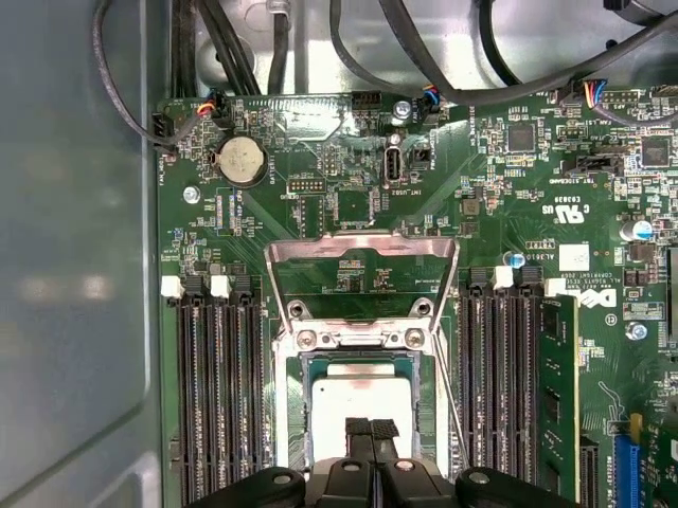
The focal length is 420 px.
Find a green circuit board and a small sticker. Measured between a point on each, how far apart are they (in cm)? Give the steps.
Green circuit board: at (535, 179), depth ≈ 18.3 cm
Small sticker: at (573, 254), depth ≈ 18.2 cm
Offset in the image plane ≈ 3.7 cm
Depth offset = 18.3 - 18.2 = 0.1 cm
Straight-line distance = √(offset in the image plane² + depth offset²) = √(3.7² + 0.1²) = 3.7 cm
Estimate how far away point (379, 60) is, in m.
0.199
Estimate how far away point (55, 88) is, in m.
0.128
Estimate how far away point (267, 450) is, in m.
0.186
